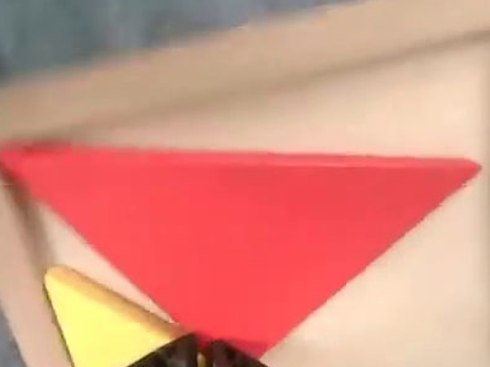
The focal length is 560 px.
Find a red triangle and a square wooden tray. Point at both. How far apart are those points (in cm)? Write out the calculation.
Red triangle: at (237, 242), depth ≈ 12.1 cm
Square wooden tray: at (440, 349), depth ≈ 13.8 cm
Gap in the image plane ≈ 5.6 cm
Depth gap = 13.8 − 12.1 = 1.7 cm
Straight-line distance = √(gap in the image plane² + depth gap²) = √(5.6² + 1.7²) = 5.9 cm
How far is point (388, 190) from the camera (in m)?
0.118
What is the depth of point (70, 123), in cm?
10.8
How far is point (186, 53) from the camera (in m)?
0.103
